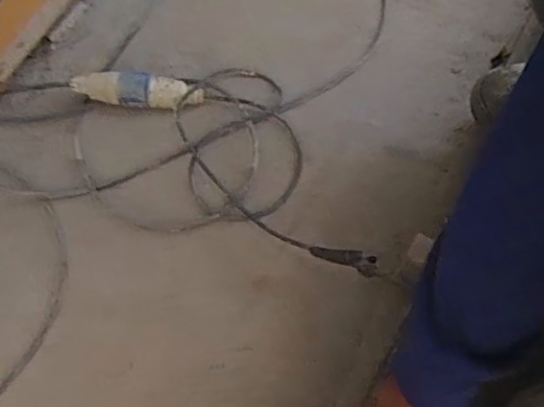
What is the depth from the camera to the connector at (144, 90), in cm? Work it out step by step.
Opposite edges: (69, 82), (204, 96)
Actual size parallel to the image plane ≈ 20.0 cm
Size in the image = √((204 - 69)² + (96 - 82)²) = 136 px
Focal length ≈ 540 px
Distance from the camera = focal length · actual size / size in the image = 540 · 20.0 / 136 = 79.4 cm
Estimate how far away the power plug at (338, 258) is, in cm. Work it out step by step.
Opposite edges: (309, 247), (377, 272)
Actual size parallel to the image plane ≈ 8.9 cm
Size in the image = √((377 - 309)² + (272 - 247)²) = 72 px
Distance from the camera = focal length · actual size / size in the image = 540 · 8.9 / 72 = 66.8 cm
